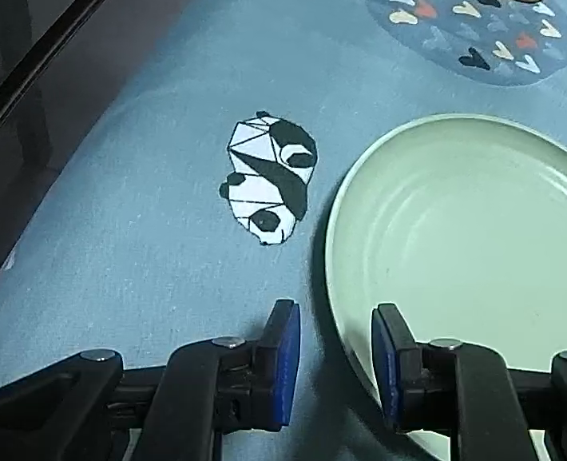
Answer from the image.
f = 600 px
Along the viewing direction, how far away is the pale green plate near x=493, y=266, in mm? Return JSON.
Answer: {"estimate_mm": 191}
Along the viewing direction, how far away is pixel x=516, y=95, in mm? Return JSON.
Answer: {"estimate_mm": 251}
Along the viewing direction, how far away is pixel x=467, y=101, in mm? Return JSON.
Answer: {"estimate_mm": 241}
Along the viewing direction, how far away is pixel x=232, y=38, in mm? Return JSON.
Answer: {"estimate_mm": 229}
Along the viewing direction, how far away is pixel x=396, y=26, in mm? Return JSON.
Answer: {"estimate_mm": 254}
Along the viewing direction, how far away is pixel x=79, y=385, in mm? Return JSON.
Answer: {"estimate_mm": 89}
Pixel x=210, y=49: less than 120 mm from camera? Return JSON.
Answer: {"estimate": false}
camera to pixel x=125, y=241 distance pls
Report lengths in mm. Return JSON.
Answer: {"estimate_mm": 178}
